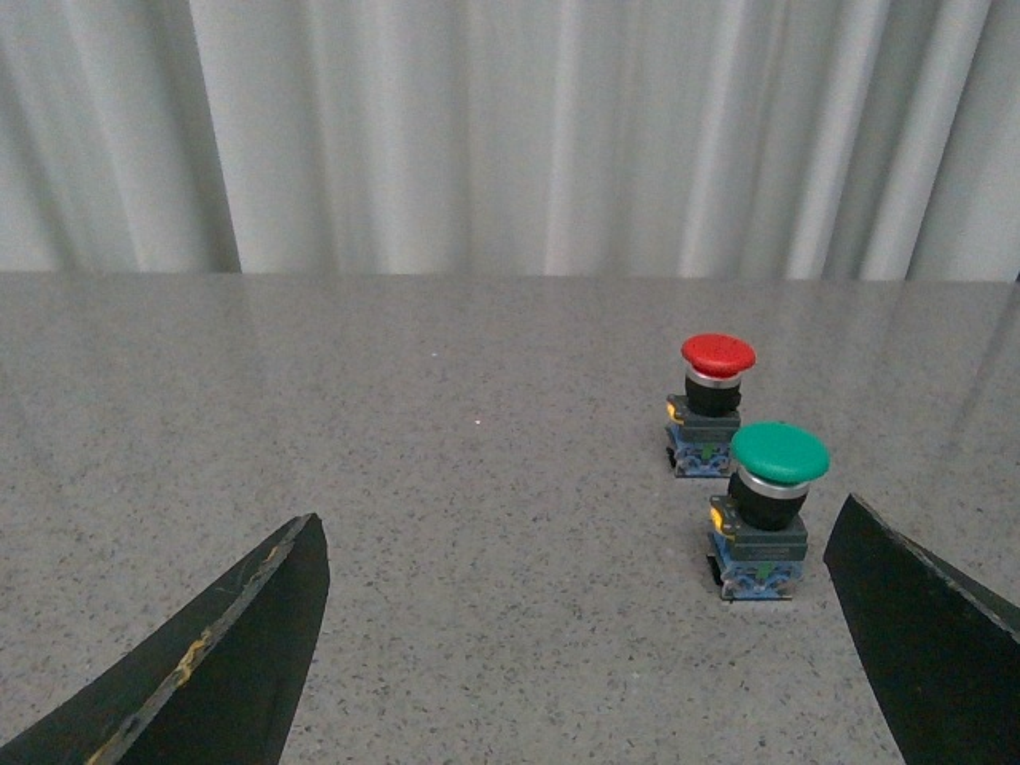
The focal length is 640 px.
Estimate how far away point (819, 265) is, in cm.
67.1
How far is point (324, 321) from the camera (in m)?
0.575
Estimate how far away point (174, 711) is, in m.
0.063
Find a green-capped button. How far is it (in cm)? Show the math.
Pixel: (781, 453)
Opposite edges: (733, 453), (827, 453)
Apparent span = 827 − 733 = 94 px
Actual span ≈ 3.7 cm
Depth = focal length × actual span / apparent span = 640 × 3.7 / 94 = 25.2 cm
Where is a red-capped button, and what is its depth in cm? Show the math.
Pixel: (713, 354)
Opposite edges: (682, 355), (754, 355)
Apparent span = 754 − 682 = 72 px
Actual span ≈ 3.7 cm
Depth = focal length × actual span / apparent span = 640 × 3.7 / 72 = 32.9 cm
